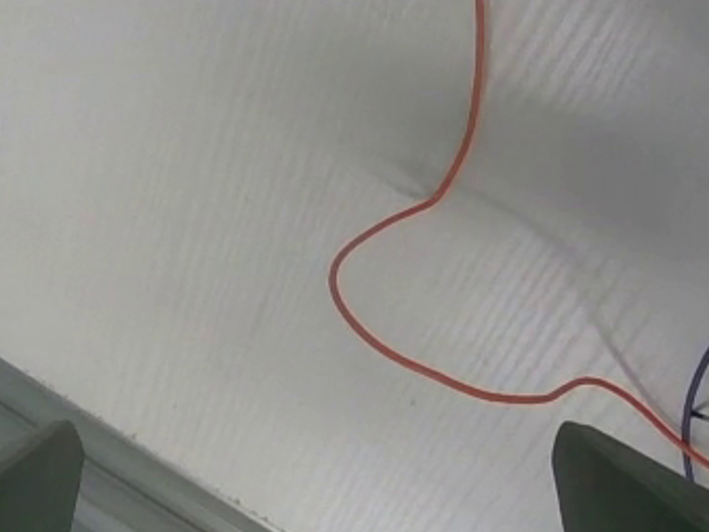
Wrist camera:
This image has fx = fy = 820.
Estimate how far from the lens pixel [211, 335] is. Give it in centimeters. No need to be exact.
About 27 cm from the camera.
Straight-line distance, pixel [146, 55] to pixel [575, 238], in centimeters? No need to be exact.
The distance is about 14 cm.
Determine the distance from pixel [278, 183] to pixel [135, 438]. Give it in centimeters. No need to be exact.
They're about 11 cm apart.
Tell me if pixel [74, 249] is nearer to the camera than 15 cm. Answer yes or no.
no
Estimate the camera's range to pixel [278, 183]. Give it in centimeters. No need to be exact.
Roughly 25 cm from the viewpoint.
Which has the larger depth value, pixel [665, 348] or pixel [135, 438]?
Pixel [135, 438] is further away.
